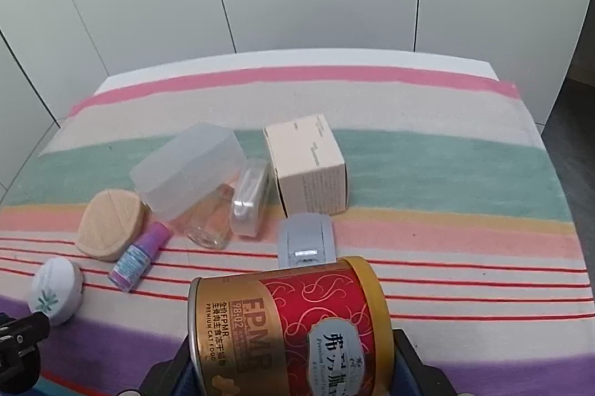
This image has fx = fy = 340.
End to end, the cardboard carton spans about 6.5 centimeters.
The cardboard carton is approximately 4.2 centimeters in width.
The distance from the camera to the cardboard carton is 19.8 centimeters.
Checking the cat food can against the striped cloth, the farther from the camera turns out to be the striped cloth.
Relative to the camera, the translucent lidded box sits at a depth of 23.0 centimeters.
